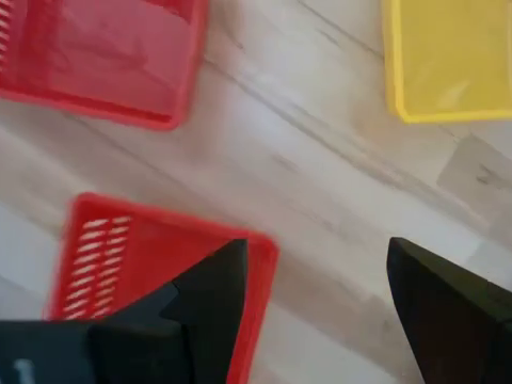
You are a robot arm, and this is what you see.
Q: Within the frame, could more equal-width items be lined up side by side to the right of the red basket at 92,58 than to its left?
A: yes
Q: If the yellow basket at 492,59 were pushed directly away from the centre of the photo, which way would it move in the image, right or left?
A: right
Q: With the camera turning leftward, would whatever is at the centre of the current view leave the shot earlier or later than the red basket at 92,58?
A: earlier
